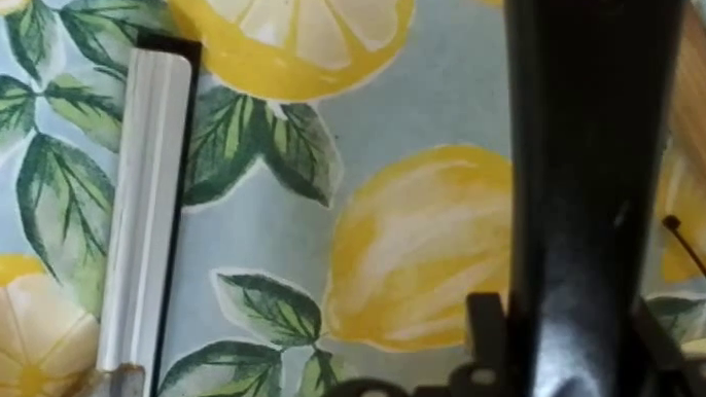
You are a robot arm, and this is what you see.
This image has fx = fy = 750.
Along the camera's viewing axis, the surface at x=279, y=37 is 240 millimeters out.
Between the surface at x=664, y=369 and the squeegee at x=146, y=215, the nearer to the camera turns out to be the surface at x=664, y=369.
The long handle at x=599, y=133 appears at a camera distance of 123 millimeters.
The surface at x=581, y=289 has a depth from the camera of 129 millimeters.
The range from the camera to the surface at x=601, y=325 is 131 millimeters.
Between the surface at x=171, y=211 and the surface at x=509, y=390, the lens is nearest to the surface at x=509, y=390.
